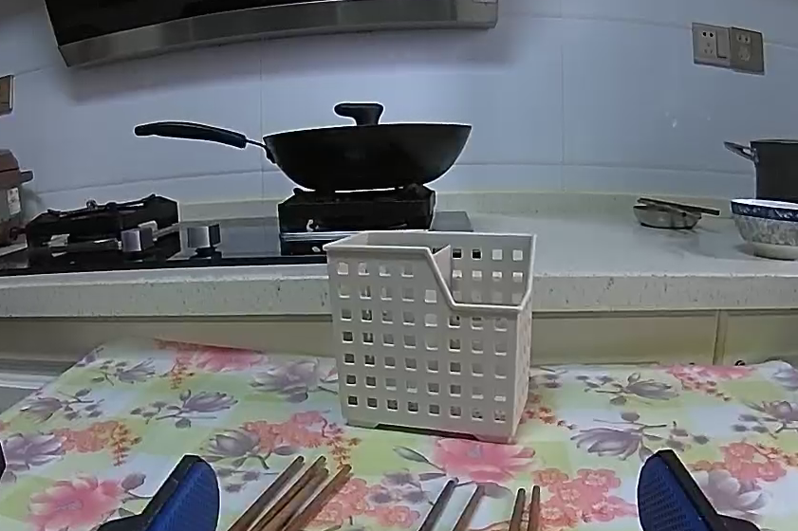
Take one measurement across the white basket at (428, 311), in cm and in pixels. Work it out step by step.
Real span ≈ 14.9 cm
Opposite edges: (333, 331), (529, 338)
Apparent span = √((529 − 333)² + (338 − 331)²) = 196 px
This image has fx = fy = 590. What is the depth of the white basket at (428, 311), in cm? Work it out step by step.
Depth = focal length × real span / apparent span = 590 × 14.9 / 196 = 44.9 cm
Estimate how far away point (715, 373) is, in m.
0.550
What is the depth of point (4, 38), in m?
1.057
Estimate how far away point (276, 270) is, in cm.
62.1
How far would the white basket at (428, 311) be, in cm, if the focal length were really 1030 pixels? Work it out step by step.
Depth = focal length × real span / apparent span = 1030 × 14.9 / 196 = 78.3 cm
